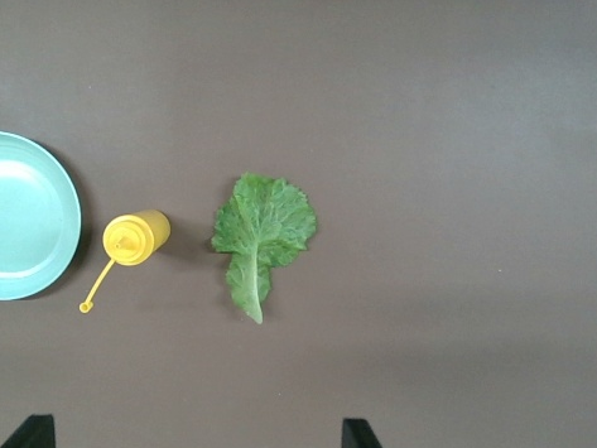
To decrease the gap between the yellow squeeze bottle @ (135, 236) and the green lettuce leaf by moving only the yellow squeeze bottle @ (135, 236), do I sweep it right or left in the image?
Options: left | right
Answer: right
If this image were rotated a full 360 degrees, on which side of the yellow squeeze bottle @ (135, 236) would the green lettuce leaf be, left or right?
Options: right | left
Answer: right
